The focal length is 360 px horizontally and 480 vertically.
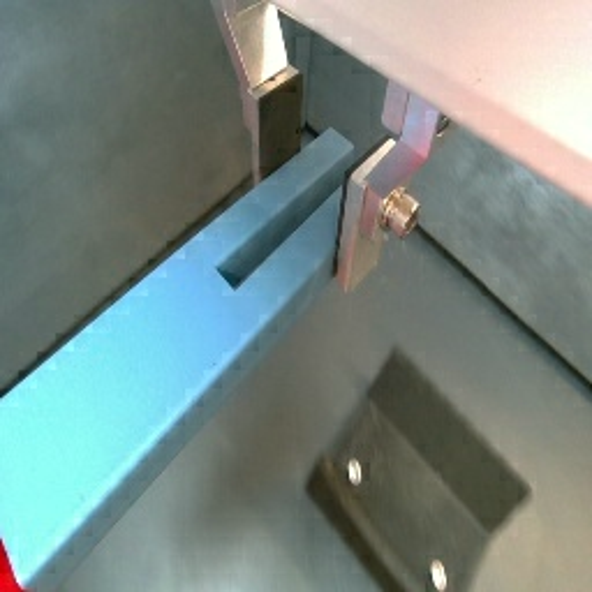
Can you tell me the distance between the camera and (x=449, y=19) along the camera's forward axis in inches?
2.43

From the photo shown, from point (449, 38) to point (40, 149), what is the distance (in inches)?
12.51

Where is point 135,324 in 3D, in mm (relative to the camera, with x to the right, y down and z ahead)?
(-46, 6, 108)

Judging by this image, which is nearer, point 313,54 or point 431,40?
point 431,40

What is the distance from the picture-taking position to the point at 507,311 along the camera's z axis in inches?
13.85

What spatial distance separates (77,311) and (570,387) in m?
0.44

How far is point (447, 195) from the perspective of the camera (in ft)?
1.18

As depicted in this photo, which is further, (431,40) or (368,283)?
(368,283)

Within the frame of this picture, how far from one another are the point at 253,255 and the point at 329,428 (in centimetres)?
19.4

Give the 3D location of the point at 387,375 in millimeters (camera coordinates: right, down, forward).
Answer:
(79, 47, 292)

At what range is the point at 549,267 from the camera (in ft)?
1.07

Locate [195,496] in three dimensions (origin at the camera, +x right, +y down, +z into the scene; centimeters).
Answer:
(-7.0, 11.1, 27.1)

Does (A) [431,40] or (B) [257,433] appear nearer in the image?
(A) [431,40]

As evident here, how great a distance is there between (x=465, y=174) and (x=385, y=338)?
0.15 metres

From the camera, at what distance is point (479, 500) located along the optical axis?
26.7 centimetres

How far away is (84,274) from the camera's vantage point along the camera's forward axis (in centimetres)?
30.9

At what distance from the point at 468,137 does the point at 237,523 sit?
13.12 inches

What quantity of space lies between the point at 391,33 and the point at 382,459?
25.9 centimetres

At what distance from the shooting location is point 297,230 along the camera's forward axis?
13.2cm

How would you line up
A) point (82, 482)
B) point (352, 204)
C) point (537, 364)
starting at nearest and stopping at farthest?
point (82, 482)
point (352, 204)
point (537, 364)

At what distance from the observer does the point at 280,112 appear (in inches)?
5.35

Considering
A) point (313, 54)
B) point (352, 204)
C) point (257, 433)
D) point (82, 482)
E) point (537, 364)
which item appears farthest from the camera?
point (313, 54)

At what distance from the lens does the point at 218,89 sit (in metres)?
0.36
